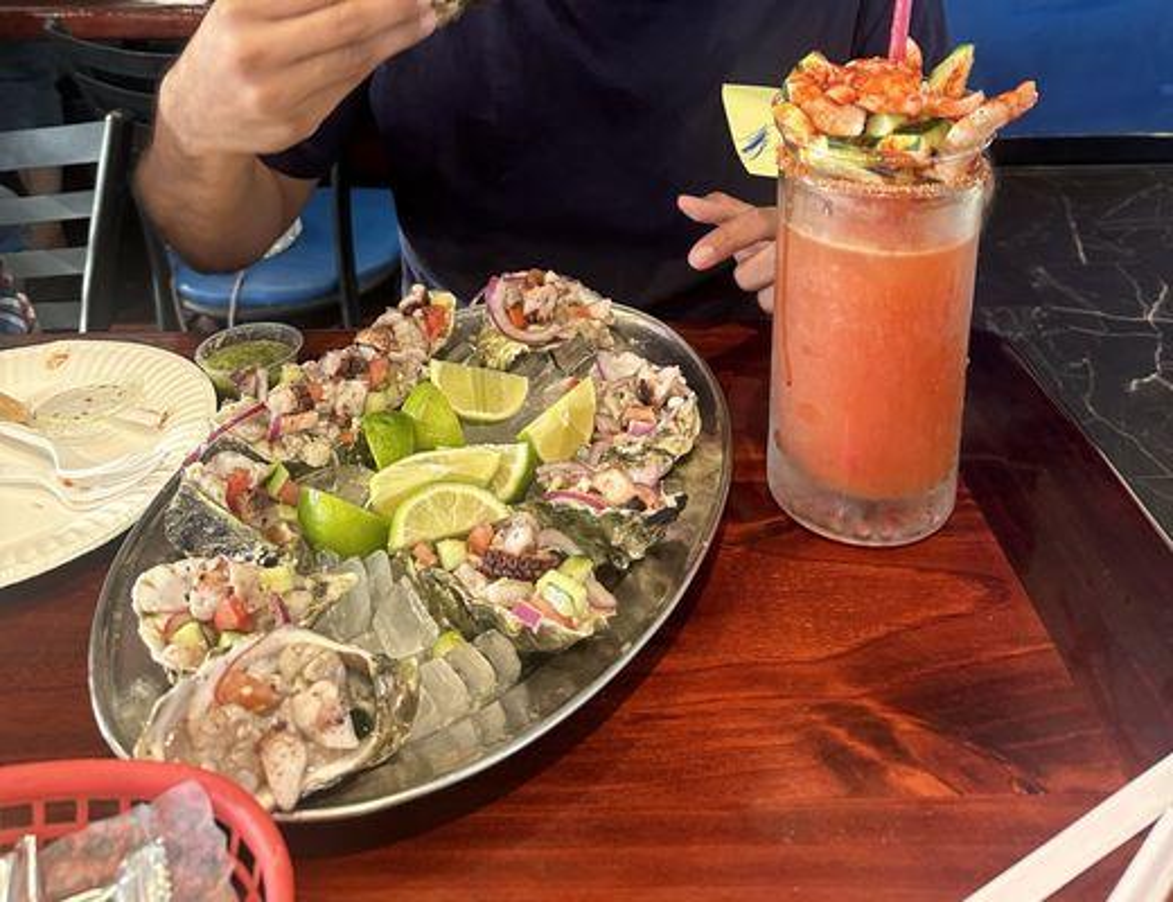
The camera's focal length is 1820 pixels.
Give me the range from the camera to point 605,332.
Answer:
Looks like 1008 millimetres.
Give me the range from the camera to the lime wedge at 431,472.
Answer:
Looks like 874 millimetres.
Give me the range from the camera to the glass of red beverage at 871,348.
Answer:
Looks like 865 millimetres.
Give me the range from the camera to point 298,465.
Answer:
Looks like 894 millimetres.
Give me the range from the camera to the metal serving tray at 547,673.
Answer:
Looks like 787 millimetres.
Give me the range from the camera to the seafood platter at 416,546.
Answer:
Looks like 830 millimetres.
